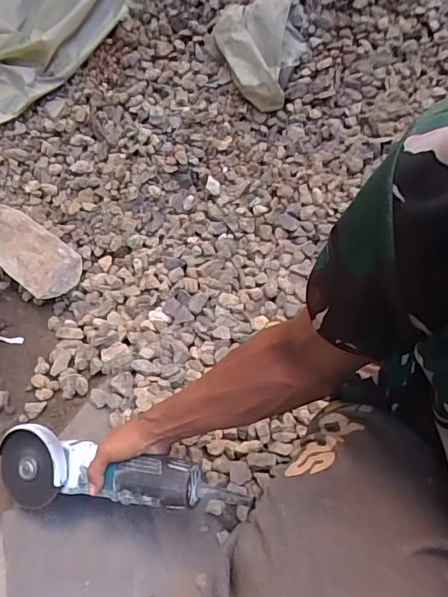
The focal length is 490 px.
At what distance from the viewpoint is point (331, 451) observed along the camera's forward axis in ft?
1.176

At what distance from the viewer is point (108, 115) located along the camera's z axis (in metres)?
1.065

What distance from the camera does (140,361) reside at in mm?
800

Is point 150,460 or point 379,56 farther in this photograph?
point 379,56

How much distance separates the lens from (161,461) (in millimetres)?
589

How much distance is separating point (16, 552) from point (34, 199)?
69.7 centimetres

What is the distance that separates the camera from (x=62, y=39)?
109.0cm

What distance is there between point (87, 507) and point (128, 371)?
21.8 centimetres

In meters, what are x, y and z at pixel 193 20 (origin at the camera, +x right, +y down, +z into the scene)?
(-0.068, -0.607, 1.105)

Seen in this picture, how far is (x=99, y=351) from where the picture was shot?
32.79 inches

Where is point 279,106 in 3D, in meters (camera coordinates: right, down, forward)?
(0.110, -0.387, 1.023)

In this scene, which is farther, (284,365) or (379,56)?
(379,56)

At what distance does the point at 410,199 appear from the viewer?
0.244 meters

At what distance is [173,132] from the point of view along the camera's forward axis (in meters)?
0.998

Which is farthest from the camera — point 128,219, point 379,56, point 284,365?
point 379,56

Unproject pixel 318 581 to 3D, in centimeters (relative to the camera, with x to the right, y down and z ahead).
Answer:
(4.5, 13.4, 22.7)

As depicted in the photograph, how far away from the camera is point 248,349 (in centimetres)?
50.3

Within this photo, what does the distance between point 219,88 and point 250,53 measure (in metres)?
0.086

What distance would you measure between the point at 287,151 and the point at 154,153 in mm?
266

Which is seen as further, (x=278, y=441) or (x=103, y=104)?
(x=103, y=104)

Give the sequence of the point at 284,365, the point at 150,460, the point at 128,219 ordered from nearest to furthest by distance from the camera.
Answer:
the point at 284,365, the point at 150,460, the point at 128,219

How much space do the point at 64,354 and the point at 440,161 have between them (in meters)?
0.744

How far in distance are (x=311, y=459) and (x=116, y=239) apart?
0.714 meters
